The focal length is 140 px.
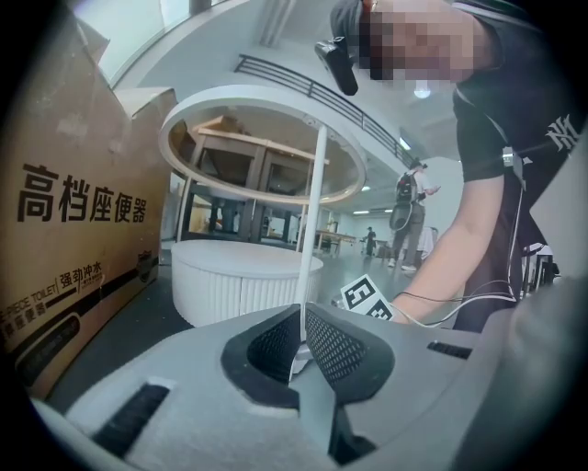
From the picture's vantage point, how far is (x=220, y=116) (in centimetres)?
55.4

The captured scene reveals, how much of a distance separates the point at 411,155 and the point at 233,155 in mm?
6491

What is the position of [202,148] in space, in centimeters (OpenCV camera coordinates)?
(-53.9, -48.9, 60.6)

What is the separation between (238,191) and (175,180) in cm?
164.8

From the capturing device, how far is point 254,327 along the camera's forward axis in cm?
7.0

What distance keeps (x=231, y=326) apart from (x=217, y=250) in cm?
32.5

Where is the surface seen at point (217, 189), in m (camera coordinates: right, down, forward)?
(-0.418, -0.236, 0.628)

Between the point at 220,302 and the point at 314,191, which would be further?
the point at 220,302

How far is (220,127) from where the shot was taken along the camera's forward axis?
1.931ft

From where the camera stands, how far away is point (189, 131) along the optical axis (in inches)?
21.47

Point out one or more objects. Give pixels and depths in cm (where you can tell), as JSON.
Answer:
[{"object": "table", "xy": [243, 258]}, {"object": "leg", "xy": [314, 212], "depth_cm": 16.8}]

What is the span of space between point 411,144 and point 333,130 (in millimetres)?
6810

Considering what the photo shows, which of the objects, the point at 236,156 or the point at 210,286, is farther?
the point at 236,156

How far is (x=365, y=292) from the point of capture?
0.201 metres

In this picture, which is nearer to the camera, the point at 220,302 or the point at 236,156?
the point at 220,302

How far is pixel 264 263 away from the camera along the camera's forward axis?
29.4 cm

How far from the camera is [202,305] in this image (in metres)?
0.208

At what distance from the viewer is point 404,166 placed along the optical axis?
3.331 metres
